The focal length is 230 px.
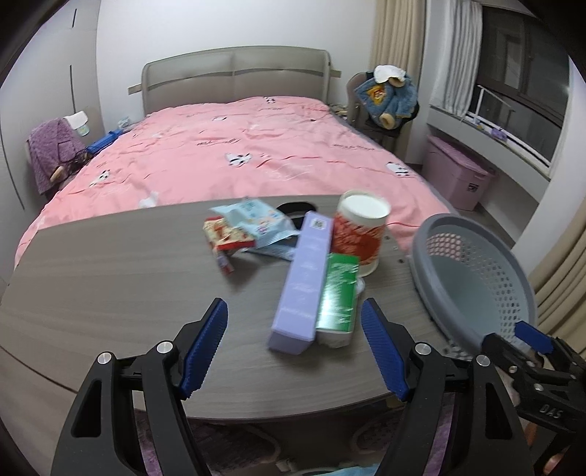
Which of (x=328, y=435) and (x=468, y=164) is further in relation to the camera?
(x=468, y=164)

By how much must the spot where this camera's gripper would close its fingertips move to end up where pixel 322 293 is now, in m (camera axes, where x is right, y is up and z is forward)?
(0.024, -0.002, 0.057)

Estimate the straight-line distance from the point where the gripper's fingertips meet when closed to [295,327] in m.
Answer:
0.04

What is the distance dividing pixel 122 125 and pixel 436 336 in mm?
2833

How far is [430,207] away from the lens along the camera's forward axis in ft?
1.86

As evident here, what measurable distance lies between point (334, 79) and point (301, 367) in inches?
103.08

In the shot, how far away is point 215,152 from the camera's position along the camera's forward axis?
0.67 m

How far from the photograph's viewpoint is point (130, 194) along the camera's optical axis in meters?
0.49

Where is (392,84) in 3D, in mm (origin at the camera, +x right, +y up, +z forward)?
(653, 1102, 1085)

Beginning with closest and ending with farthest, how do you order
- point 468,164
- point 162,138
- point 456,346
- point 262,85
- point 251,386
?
point 251,386 < point 456,346 < point 162,138 < point 468,164 < point 262,85

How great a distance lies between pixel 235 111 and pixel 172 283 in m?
1.50

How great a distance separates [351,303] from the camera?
18.0 cm

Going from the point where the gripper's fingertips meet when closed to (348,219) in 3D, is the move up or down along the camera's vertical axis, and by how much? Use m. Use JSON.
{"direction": "up", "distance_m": 0.065}

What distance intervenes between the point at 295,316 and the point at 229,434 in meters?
0.45

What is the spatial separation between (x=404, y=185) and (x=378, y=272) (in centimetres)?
49.8

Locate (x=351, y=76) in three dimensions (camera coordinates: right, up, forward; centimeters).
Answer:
(62.8, 191.6, 188.6)

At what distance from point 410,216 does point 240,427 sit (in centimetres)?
72.1

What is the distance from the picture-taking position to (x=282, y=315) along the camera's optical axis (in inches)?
6.48

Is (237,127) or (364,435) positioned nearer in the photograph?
(364,435)

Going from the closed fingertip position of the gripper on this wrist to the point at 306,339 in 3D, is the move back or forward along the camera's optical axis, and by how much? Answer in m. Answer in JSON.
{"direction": "forward", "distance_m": 0.027}

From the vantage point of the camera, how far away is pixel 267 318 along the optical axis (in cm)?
21.3

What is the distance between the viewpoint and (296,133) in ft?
2.97

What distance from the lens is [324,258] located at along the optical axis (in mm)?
214

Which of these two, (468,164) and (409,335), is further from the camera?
(468,164)

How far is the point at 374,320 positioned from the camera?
9.7 cm

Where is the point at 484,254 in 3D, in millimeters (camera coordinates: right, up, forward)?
(367, -8, 319)

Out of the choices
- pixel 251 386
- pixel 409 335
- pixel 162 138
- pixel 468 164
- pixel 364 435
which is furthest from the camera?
pixel 468 164
